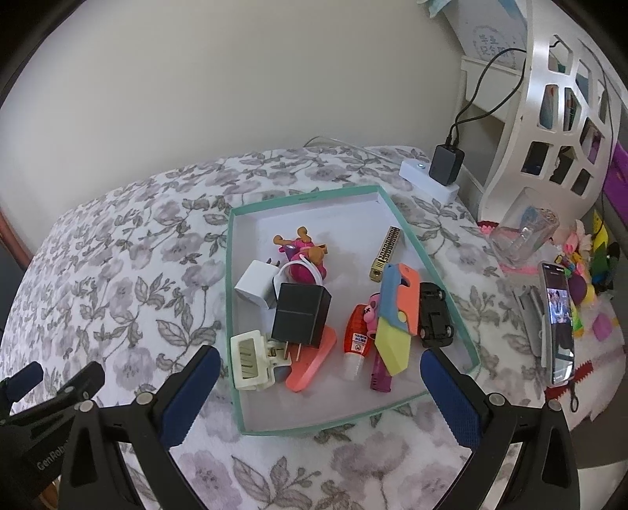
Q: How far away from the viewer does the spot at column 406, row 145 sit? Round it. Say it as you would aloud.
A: twenty-one inches
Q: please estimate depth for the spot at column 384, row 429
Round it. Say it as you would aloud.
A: seven inches
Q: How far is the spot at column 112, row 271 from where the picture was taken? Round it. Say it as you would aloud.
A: twelve inches
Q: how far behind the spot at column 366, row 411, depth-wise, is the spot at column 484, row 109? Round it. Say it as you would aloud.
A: five inches
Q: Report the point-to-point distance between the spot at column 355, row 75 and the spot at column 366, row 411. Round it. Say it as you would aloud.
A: twenty-four inches
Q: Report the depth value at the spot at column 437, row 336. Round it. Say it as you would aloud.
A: eight inches
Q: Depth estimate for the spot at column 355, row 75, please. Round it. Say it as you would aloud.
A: fifteen inches
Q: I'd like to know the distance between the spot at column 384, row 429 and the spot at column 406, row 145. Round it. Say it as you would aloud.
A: twenty-four inches
